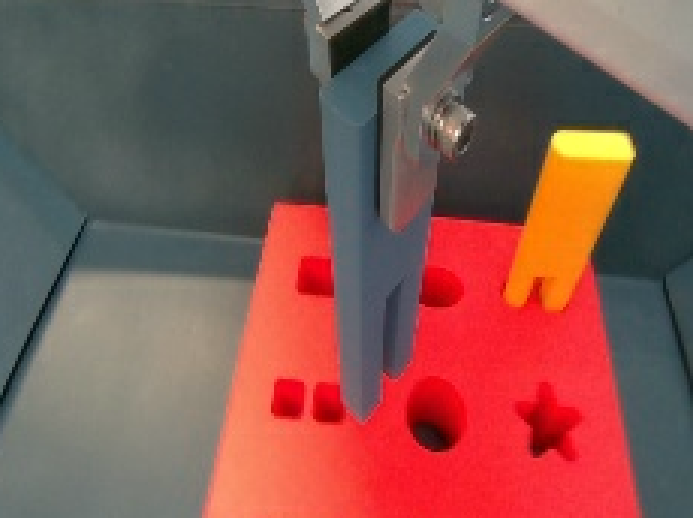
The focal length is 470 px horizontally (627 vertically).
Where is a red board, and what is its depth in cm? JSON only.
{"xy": [489, 495], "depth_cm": 25.3}
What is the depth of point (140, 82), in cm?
34.3
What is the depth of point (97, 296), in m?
0.37
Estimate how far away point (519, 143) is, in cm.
33.7
